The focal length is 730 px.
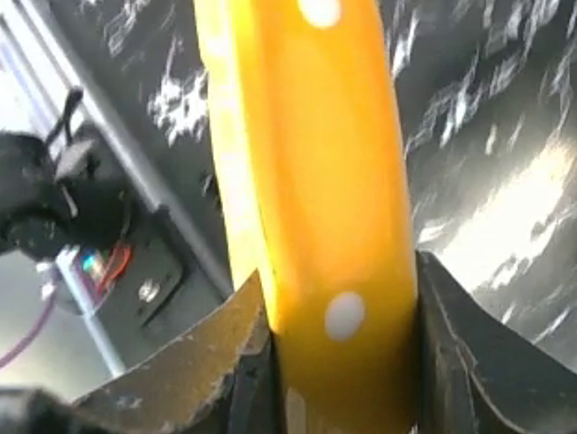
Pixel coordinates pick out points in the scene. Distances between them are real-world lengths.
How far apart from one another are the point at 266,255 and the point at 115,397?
0.124ft

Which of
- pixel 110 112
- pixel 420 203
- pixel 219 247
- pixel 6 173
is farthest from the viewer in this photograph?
pixel 110 112

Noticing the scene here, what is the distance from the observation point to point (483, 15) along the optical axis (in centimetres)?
48.4

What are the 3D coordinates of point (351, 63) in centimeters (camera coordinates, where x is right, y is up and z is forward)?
(1.0, 2.3, 10.8)

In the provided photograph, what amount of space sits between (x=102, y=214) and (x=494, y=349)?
1.851ft

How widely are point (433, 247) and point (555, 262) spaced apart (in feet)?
0.278

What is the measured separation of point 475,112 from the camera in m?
0.481

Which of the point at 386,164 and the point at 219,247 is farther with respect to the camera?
the point at 219,247

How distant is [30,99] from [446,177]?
1.547 feet

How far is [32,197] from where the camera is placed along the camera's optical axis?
1.797ft

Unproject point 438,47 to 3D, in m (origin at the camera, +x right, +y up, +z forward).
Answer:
(0.107, 0.120, 0.502)

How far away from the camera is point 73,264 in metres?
0.701

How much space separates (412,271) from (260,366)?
0.039 metres

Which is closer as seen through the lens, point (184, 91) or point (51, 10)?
point (184, 91)

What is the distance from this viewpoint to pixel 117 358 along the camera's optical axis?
0.652m

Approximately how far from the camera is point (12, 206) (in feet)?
1.773

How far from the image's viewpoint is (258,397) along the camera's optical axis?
0.285 ft

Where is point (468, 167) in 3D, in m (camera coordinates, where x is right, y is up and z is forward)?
(0.122, 0.033, 0.481)

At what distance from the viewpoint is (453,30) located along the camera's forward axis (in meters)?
0.496

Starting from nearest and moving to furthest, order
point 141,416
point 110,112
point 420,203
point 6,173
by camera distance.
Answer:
point 141,416, point 420,203, point 6,173, point 110,112

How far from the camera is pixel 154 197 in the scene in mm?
649

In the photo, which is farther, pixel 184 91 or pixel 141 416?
pixel 184 91

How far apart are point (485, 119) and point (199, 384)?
42.8 cm
